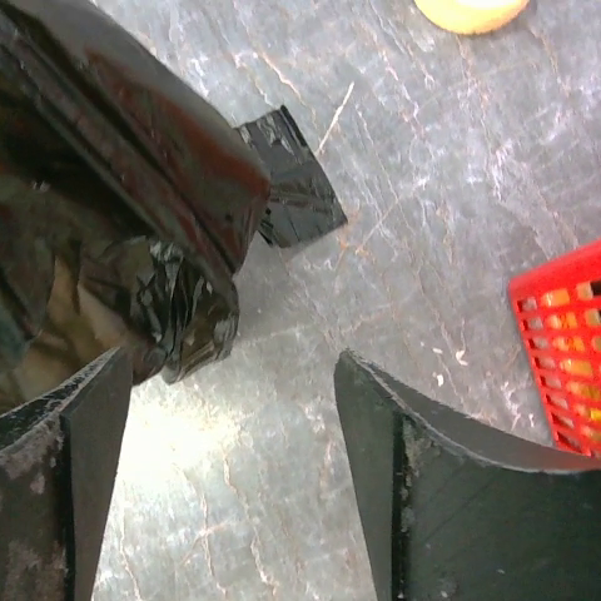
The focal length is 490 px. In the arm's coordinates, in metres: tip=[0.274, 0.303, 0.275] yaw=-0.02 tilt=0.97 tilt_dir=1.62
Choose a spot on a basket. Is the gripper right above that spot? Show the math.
Basket: pixel (579, 303)
Spot straight below the gripper: (264, 347)
Error right in the picture ≈ 0.183 m
Error up in the picture ≈ 0.025 m
Picture right, in the arm's axes = (cos(yaw), sin(yaw)) = (cos(-0.02), sin(-0.02)) = (1.000, -0.020)
Picture up, in the arm's axes = (-sin(yaw), cos(yaw)) = (0.020, 1.000)
Move = error right × picture right + error up × picture up = 0.183 × (1.000, -0.020) + 0.025 × (0.020, 1.000) = (0.183, 0.021) m
Target = tip + move = (0.274, 0.303) + (0.183, 0.021) = (0.457, 0.324) m
Length of the move = √(0.183² + 0.021²) = 0.184 m
Lined up (within 0.02 m)? 0.184 ≥ 0.02, so no
